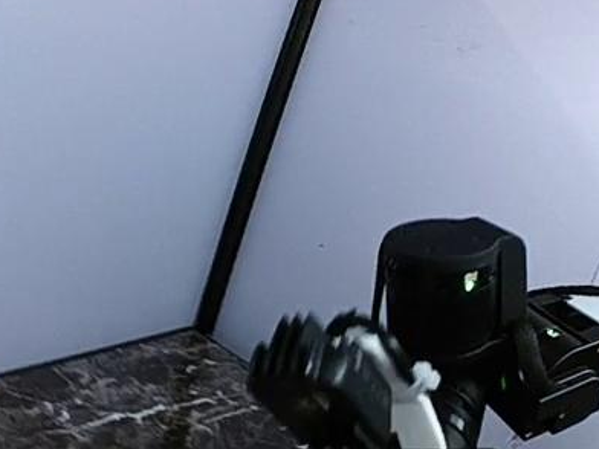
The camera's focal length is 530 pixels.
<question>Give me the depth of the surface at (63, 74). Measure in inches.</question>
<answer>22.5 inches.</answer>
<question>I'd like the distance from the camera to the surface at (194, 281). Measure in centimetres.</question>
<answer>95.6 centimetres.</answer>
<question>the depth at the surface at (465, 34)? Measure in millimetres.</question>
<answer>772 millimetres.</answer>
